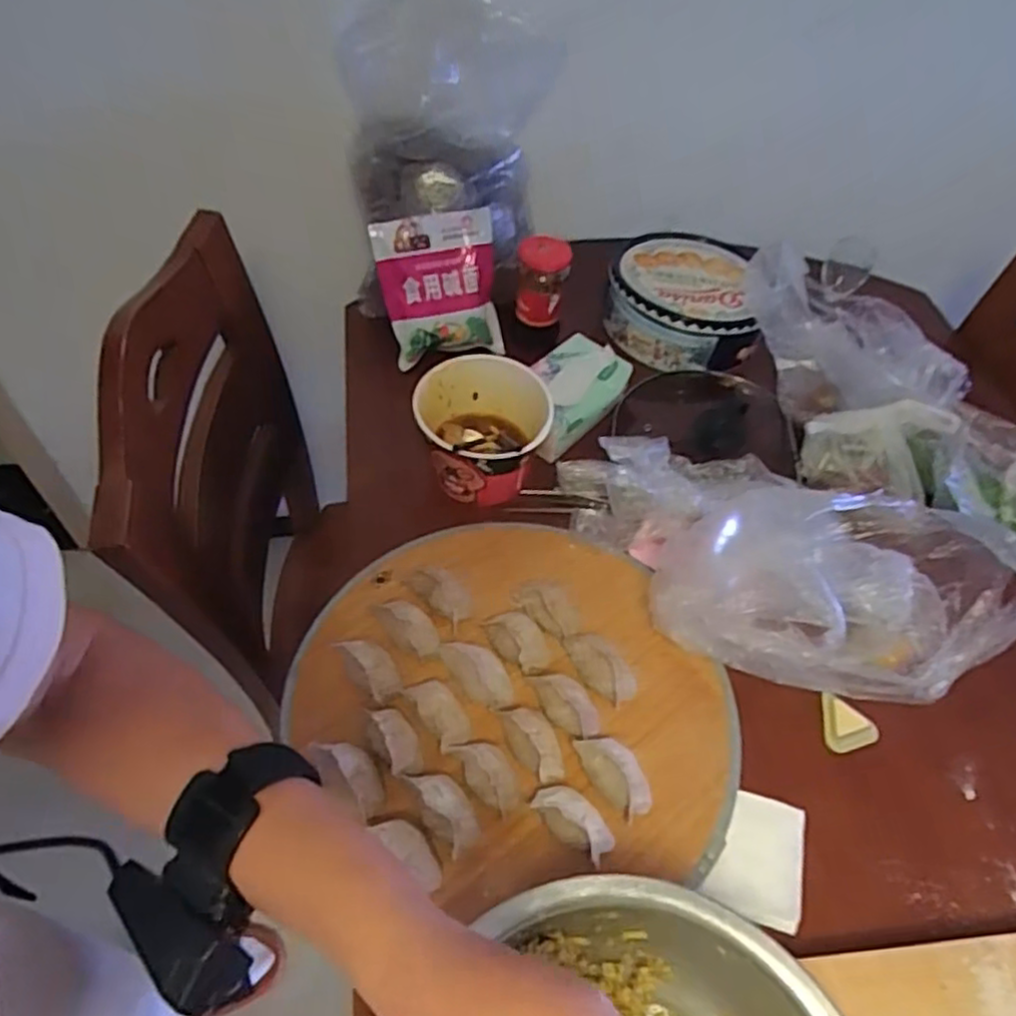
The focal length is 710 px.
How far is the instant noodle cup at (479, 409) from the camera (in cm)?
77.2
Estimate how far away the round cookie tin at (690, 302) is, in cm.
95.8
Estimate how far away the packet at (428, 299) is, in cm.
87.7
